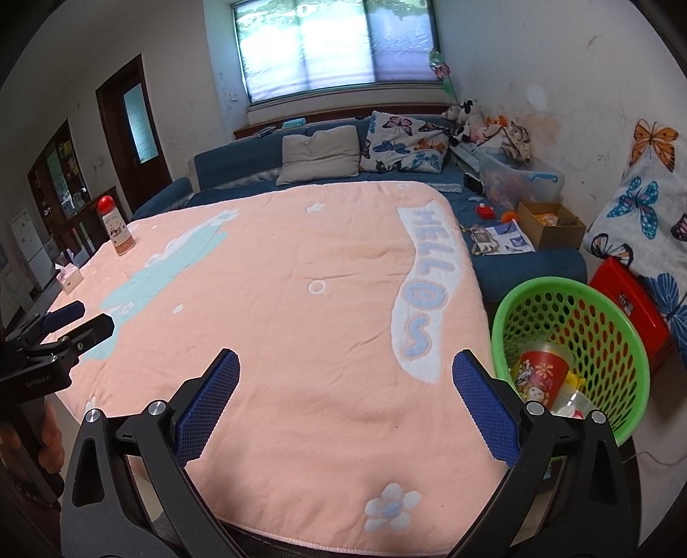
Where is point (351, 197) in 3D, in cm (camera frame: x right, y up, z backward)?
(1.3, 18.2, -58.9)

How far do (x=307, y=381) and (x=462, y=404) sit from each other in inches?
5.95

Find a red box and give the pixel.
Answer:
[631, 301]

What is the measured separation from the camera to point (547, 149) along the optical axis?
882mm

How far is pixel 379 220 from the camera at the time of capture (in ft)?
1.603

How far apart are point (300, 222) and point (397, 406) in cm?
40.3

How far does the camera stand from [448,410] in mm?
203

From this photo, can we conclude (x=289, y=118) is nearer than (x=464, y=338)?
No

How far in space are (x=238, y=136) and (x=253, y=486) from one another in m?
2.606

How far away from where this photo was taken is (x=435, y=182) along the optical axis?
143.0 centimetres

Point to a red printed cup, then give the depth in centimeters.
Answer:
(542, 372), 24.0 centimeters

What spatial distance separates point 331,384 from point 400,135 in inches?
71.29

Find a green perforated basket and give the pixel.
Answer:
[601, 309]

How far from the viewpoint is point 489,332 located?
26.8cm

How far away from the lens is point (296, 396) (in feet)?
0.769

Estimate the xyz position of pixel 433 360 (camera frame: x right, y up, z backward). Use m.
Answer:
(0.088, -0.085, -0.249)

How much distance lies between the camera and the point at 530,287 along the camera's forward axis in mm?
301

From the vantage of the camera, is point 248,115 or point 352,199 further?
point 248,115

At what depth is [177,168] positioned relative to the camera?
2061 millimetres

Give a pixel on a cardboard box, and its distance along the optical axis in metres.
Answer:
[550,225], 0.750 metres

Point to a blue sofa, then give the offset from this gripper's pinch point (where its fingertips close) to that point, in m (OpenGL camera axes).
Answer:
(241, 168), offset (-0.875, 0.940, -1.814)

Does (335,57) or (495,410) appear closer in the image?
(495,410)
